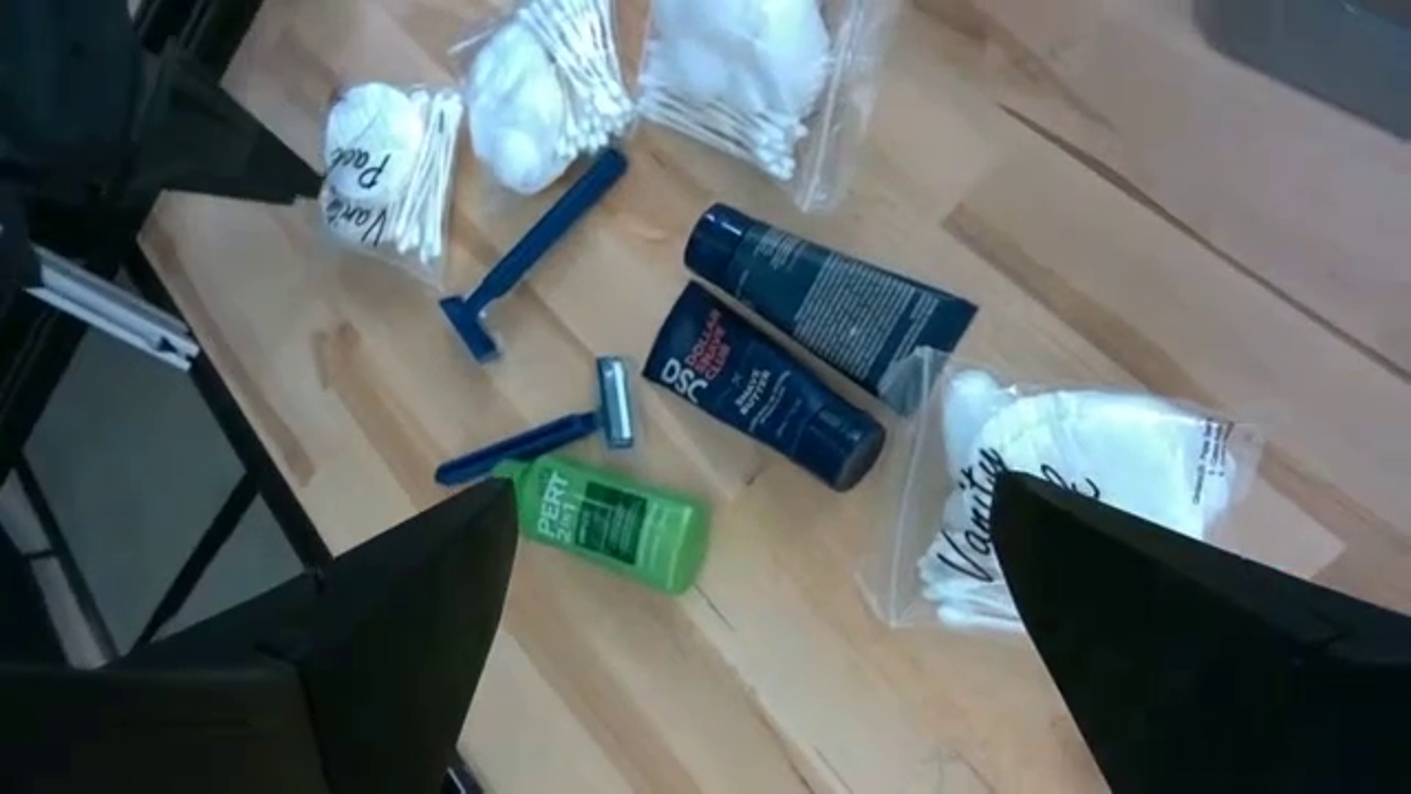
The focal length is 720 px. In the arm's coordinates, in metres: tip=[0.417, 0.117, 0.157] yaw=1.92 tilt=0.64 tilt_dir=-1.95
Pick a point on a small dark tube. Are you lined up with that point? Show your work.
Small dark tube: pixel (717, 362)
Where the gripper would land, going straight down: (947, 470)
Gap right in the picture: about -0.087 m
Gap up in the picture: about 0.039 m
Picture right, in the arm's axes = (cos(yaw), sin(yaw)) = (cos(1.92), sin(1.92)) = (-0.342, 0.940)
Picture up, in the arm's axes = (-sin(yaw), cos(yaw)) = (-0.940, -0.342)
Move = gap right * picture right + gap up * picture up = -0.087 * (-0.342, 0.940) + 0.039 * (-0.940, -0.342) = (-0.007, -0.095) m
New position = tip + move = (0.417, 0.117) + (-0.007, -0.095) = (0.410, 0.022) m
Length of the move = sqrt((-0.007)^2 + (-0.095)^2) = 0.095 m
Lined up (within 0.02 m)? 0.095 >= 0.02, so no
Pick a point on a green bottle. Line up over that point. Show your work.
Green bottle: pixel (629, 526)
Where the gripper would land, going straight down: (947, 470)
Gap right in the picture: about -0.114 m
Gap up in the picture: about -0.023 m
Picture right, in the arm's axes = (cos(yaw), sin(yaw)) = (cos(1.92), sin(1.92)) = (-0.342, 0.940)
Picture up, in the arm's axes = (-sin(yaw), cos(yaw)) = (-0.940, -0.342)
Move = gap right * picture right + gap up * picture up = -0.114 * (-0.342, 0.940) + (-0.023) * (-0.940, -0.342) = (0.061, -0.099) m
New position = tip + move = (0.417, 0.117) + (0.061, -0.099) = (0.478, 0.018) m
Length of the move = sqrt(0.061^2 + (-0.099)^2) = 0.116 m
Lined up already (within 0.02 m)? 0.116 >= 0.02, so no
